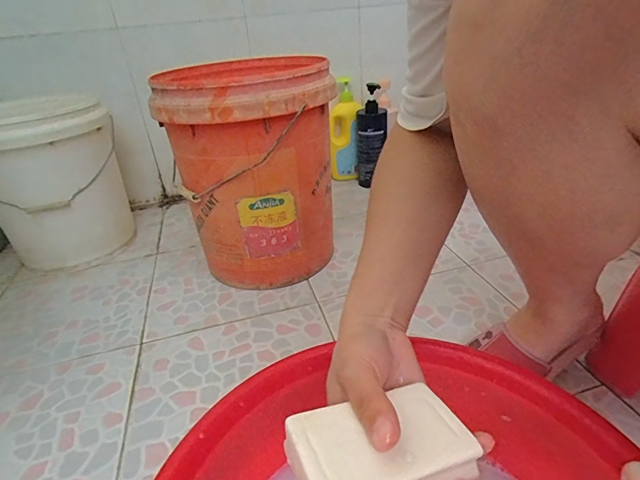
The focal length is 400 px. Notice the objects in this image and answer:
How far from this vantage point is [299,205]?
68.5 centimetres

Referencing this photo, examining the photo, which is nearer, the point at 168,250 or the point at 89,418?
the point at 89,418

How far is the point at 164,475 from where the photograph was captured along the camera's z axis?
0.303m

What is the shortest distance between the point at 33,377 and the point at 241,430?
0.415m

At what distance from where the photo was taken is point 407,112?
363mm

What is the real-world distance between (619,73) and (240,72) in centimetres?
72.3

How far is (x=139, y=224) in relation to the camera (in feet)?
3.337

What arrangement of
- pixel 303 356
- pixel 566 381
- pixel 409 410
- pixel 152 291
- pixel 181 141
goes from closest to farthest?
pixel 409 410, pixel 303 356, pixel 566 381, pixel 181 141, pixel 152 291

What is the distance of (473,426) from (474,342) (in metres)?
0.140

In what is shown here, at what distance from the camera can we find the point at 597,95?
18.6 cm

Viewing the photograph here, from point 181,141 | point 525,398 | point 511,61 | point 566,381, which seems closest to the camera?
point 511,61

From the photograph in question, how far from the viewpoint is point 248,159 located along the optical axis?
0.604 m

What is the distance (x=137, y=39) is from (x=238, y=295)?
2.139ft

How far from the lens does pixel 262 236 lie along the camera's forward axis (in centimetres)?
68.4

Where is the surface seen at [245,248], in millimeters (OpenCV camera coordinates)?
(-129, 14, 694)

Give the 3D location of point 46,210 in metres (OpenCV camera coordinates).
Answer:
(-0.510, -0.054, 0.745)

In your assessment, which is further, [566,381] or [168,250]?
[168,250]

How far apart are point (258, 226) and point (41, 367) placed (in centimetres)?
39.1

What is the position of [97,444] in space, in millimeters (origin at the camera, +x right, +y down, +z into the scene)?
(-270, 248, 484)

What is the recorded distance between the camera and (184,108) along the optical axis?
565 mm

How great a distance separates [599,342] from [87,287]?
0.851 meters

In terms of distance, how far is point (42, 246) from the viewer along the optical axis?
78.1cm
